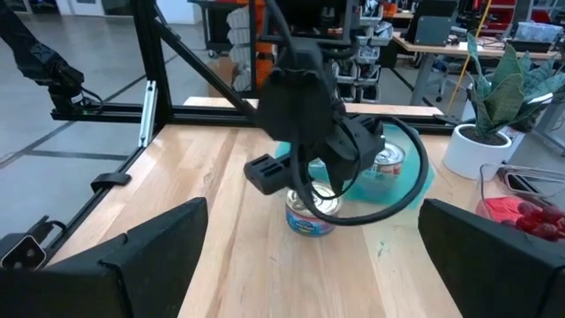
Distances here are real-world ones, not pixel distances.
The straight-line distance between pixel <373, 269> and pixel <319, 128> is 0.23 meters.
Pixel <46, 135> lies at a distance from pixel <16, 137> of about 0.21 meters.
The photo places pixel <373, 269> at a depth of 0.36 meters.
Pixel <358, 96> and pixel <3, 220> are 2.38 meters apart.
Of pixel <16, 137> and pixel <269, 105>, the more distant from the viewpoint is pixel <16, 137>.
